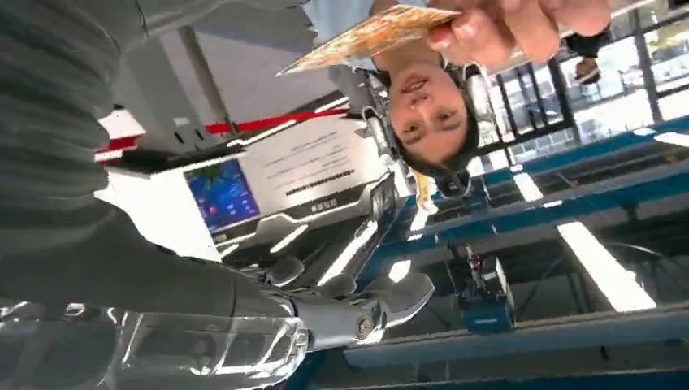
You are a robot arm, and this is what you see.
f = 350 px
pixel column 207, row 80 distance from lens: 185 cm
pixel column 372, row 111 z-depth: 203 cm
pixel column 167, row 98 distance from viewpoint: 128 cm
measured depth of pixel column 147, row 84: 122 cm
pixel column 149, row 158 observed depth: 123 cm
